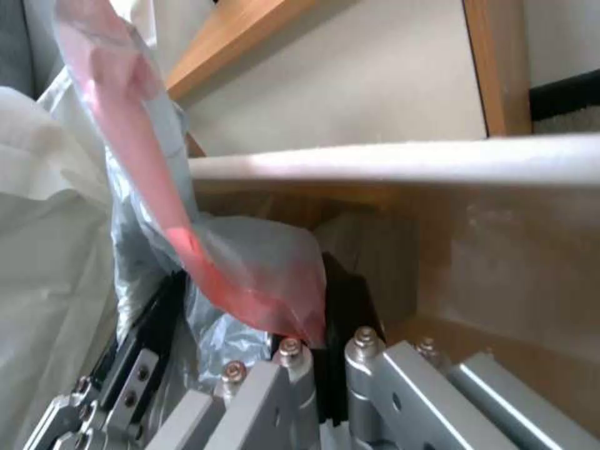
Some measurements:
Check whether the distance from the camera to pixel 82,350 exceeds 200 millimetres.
yes
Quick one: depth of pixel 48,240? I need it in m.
0.323 metres
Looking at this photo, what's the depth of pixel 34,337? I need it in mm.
326 millimetres
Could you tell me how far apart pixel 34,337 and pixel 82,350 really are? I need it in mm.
52 millimetres
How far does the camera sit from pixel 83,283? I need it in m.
0.361 metres
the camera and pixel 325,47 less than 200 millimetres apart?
no
